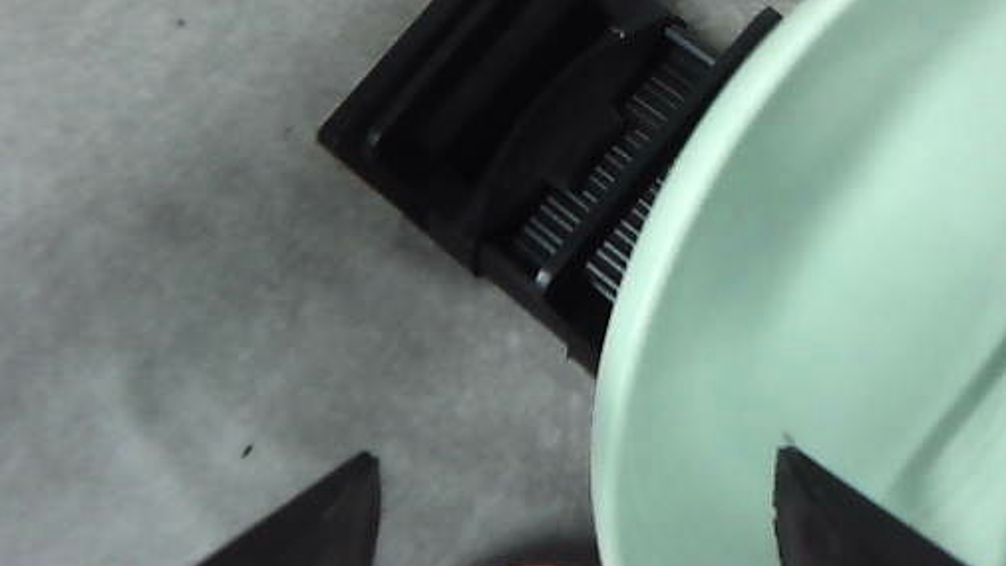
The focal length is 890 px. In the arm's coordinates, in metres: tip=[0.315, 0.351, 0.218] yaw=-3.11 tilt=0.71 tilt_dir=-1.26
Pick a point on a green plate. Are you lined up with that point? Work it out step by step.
Green plate: pixel (893, 229)
Spot straight below the gripper: (631, 499)
Error right in the picture ≈ 0.056 m
Error up in the picture ≈ 0.065 m
Picture right, in the arm's axes = (cos(yaw), sin(yaw)) = (cos(-3.11), sin(-3.11)) = (-1.000, -0.032)
Picture up, in the arm's axes = (-sin(yaw), cos(yaw)) = (0.032, -1.000)
Move = error right × picture right + error up × picture up = 0.056 × (-1.000, -0.032) + 0.065 × (0.032, -1.000) = (-0.054, -0.067) m
New position = tip + move = (0.315, 0.351) + (-0.054, -0.067) = (0.261, 0.284) m
Distance to move = √((-0.054)² + (-0.067)²) = 0.086 m
Lined up (within 0.02 m)? 0.086 ≥ 0.02, so no
